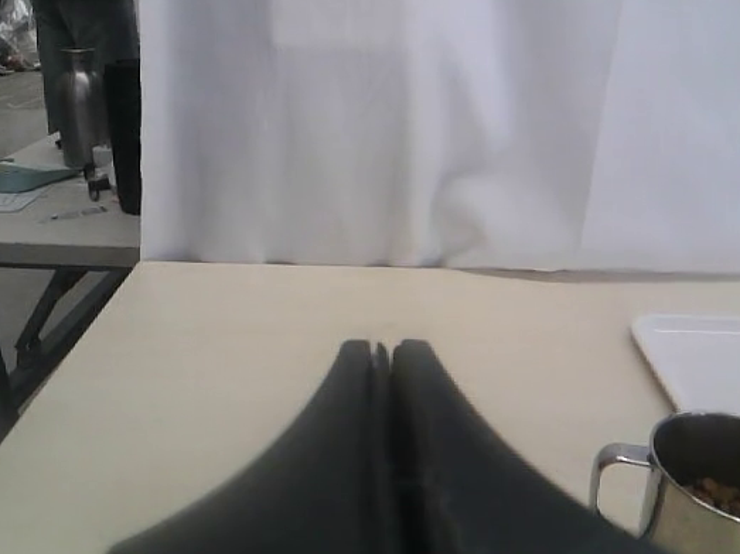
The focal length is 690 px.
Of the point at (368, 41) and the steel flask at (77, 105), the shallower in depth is the point at (368, 41).
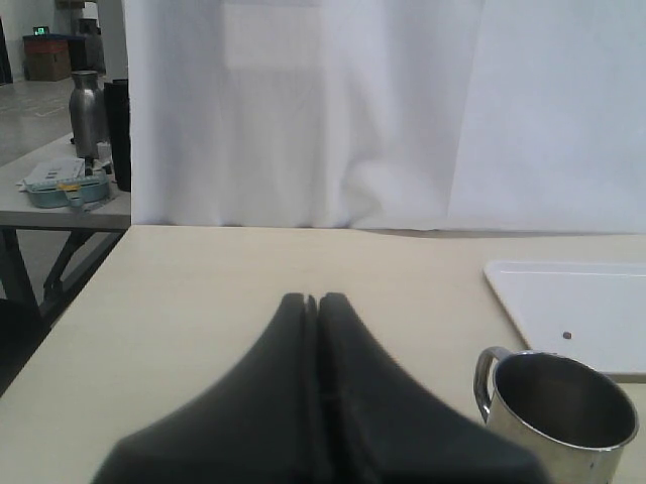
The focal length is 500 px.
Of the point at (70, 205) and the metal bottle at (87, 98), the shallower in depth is the point at (70, 205).
